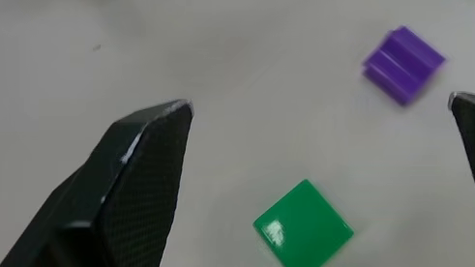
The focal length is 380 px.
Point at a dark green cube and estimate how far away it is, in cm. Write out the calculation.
Pixel: (302, 228)
Edge pixels: (277, 202), (327, 260)
Size in pixels = sqrt((327 - 277)^2 + (260 - 202)^2) = 77 px
Physical size ≈ 3.1 cm
Depth = focal length * physical size / size in pixels = 380 * 3.1 / 77 = 15.3 cm
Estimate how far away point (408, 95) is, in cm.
18.6
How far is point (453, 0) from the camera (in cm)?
22.7
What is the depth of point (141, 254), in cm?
6.9
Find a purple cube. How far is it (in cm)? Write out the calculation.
Pixel: (403, 63)
Edge pixels: (382, 88), (421, 40)
Size in pixels = sqrt((421 - 382)^2 + (88 - 40)^2) = 62 px
Physical size ≈ 3.1 cm
Depth = focal length * physical size / size in pixels = 380 * 3.1 / 62 = 19.0 cm
